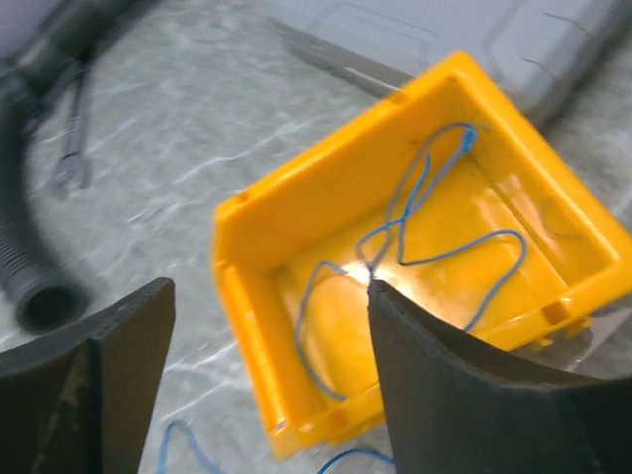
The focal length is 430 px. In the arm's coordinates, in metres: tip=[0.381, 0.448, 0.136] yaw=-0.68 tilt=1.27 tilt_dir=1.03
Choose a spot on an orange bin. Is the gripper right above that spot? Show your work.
Orange bin: at (297, 219)
Spot straight below the gripper: (366, 333)
Error right in the picture ≈ -0.023 m
Error up in the picture ≈ 0.060 m
Picture right, in the arm's axes = (cos(yaw), sin(yaw)) = (cos(-0.68), sin(-0.68)) = (0.778, -0.629)
Picture up, in the arm's axes = (-sin(yaw), cos(yaw)) = (0.629, 0.778)
Move = error right × picture right + error up × picture up = -0.023 × (0.778, -0.629) + 0.060 × (0.629, 0.778) = (0.020, 0.061) m
Target = tip + move = (0.381, 0.448) + (0.020, 0.061) = (0.401, 0.509) m
Distance to move = √(0.020² + 0.061²) = 0.064 m
Lined up (within 0.02 m)? 0.064 ≥ 0.02, so no
